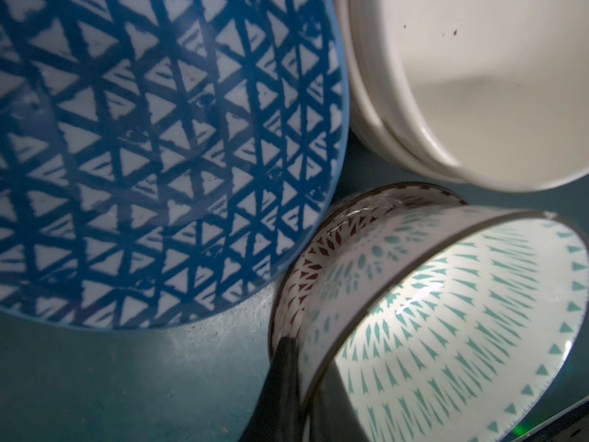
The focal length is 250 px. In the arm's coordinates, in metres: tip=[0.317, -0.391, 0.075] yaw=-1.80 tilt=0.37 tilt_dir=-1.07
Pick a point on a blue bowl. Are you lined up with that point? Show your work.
Blue bowl: at (151, 118)
Spot straight below the gripper: (277, 276)
Error right in the image ~ -0.052 m
Error up in the image ~ 0.082 m
Image right, in the arm's axes = (cos(yaw), sin(yaw)) = (cos(-1.80), sin(-1.80)) = (-0.227, -0.974)
Image up, in the arm's axes = (-sin(yaw), cos(yaw)) = (0.974, -0.227)
Move = error right * image right + error up * image up = -0.052 * (-0.227, -0.974) + 0.082 * (0.974, -0.227) = (0.092, 0.032) m
Goal = tip + move = (0.317, -0.391) + (0.092, 0.032) = (0.409, -0.359) m
Length of the move = sqrt(0.092**2 + 0.032**2) = 0.097 m
Lined up (within 0.02 m)? 0.097 >= 0.02, so no
